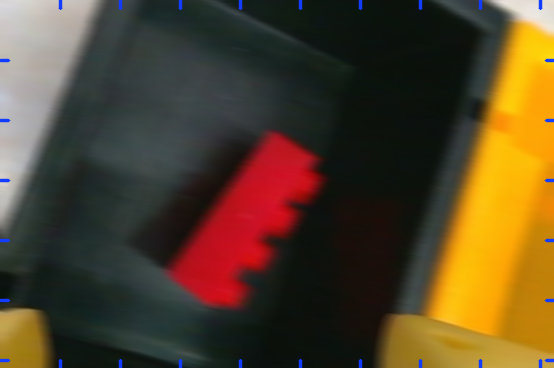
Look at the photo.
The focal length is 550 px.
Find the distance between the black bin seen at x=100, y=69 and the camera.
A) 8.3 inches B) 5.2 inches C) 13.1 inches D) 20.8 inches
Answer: B
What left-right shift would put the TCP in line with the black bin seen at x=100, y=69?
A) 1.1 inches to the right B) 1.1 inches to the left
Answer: B
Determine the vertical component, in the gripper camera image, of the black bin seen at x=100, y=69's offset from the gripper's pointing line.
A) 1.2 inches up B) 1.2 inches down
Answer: A
